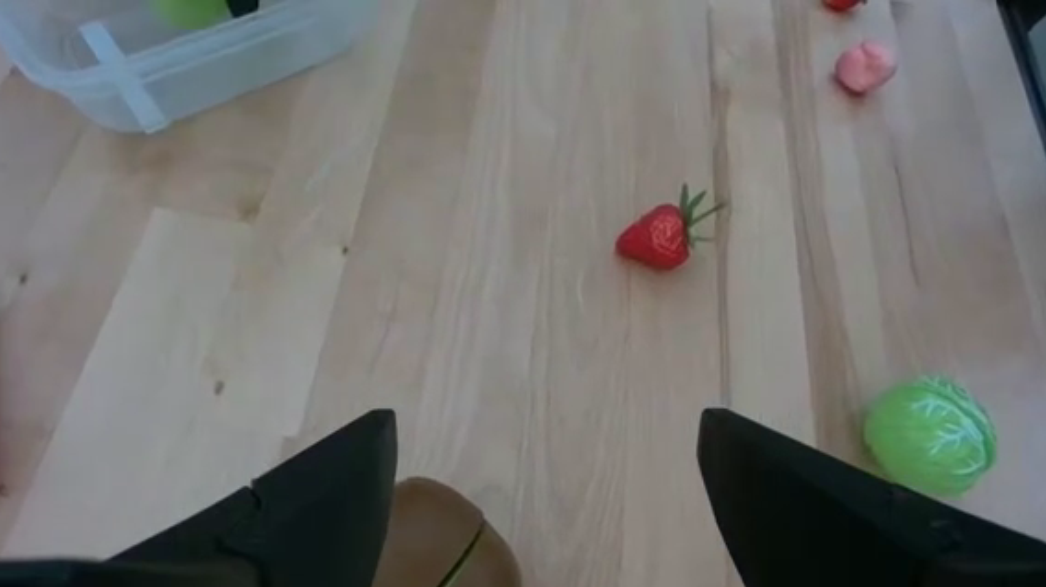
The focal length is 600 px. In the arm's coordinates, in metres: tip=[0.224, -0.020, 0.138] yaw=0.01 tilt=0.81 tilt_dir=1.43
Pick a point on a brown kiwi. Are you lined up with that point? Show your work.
Brown kiwi: at (442, 582)
Spot straight below the gripper: (480, 527)
Gap right in the picture ≈ -0.012 m
Gap up in the picture ≈ -0.019 m
Picture right, in the arm's axes = (cos(yaw), sin(yaw)) = (cos(0.01), sin(0.01)) = (1.000, 0.010)
Picture up, in the arm's axes = (-sin(yaw), cos(yaw)) = (-0.010, 1.000)
Move = gap right · picture right + gap up · picture up = -0.012 · (1.000, 0.010) + (-0.019) · (-0.010, 1.000) = (-0.012, -0.019) m
New position = tip + move = (0.224, -0.020) + (-0.012, -0.019) = (0.212, -0.039) m
Distance to move = √((-0.012)² + (-0.019)²) = 0.022 m
Lined up (within 0.02 m)? 0.022 ≥ 0.02, so no
